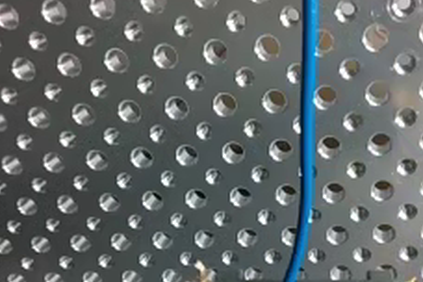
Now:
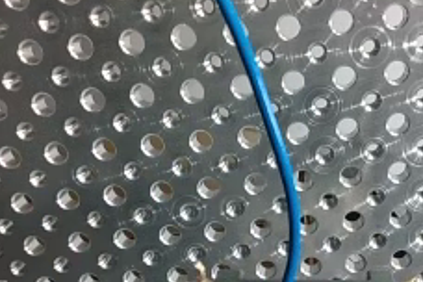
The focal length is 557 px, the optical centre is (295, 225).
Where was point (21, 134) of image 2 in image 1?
out of view
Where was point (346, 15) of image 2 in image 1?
out of view
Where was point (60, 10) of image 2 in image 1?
out of view
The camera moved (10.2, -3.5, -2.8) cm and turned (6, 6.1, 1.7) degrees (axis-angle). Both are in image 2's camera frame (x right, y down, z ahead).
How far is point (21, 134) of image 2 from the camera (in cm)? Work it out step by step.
Same point in image 1: out of view, so can't triangulate
Depth ≈ 22.9 cm
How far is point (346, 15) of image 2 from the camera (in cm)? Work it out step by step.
Same point in image 1: out of view, so can't triangulate
Depth ≈ 20.9 cm
